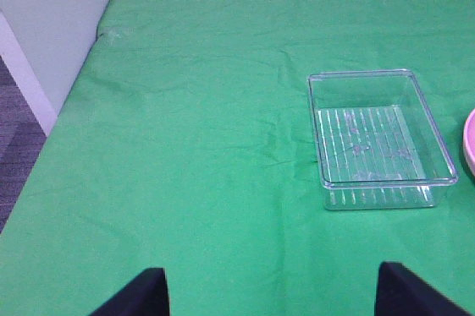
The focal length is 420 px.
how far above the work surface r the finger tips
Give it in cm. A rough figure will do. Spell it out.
twenty-five centimetres
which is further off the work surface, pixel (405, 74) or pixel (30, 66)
pixel (30, 66)
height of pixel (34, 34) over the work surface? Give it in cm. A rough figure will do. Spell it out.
nine centimetres
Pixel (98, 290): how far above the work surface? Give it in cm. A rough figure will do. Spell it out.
zero centimetres
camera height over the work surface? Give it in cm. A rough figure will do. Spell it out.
thirty-six centimetres
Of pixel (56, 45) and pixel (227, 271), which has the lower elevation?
pixel (227, 271)
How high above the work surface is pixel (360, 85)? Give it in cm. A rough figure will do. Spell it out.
three centimetres
